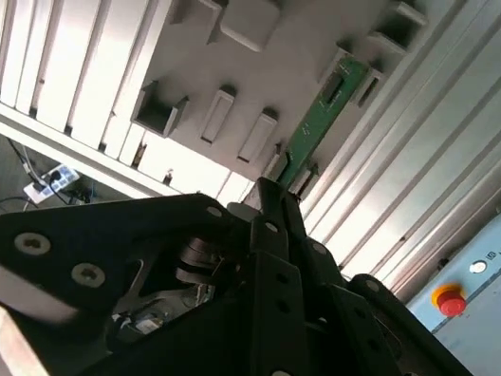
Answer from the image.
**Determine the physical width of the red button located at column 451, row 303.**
around 2.7 centimetres

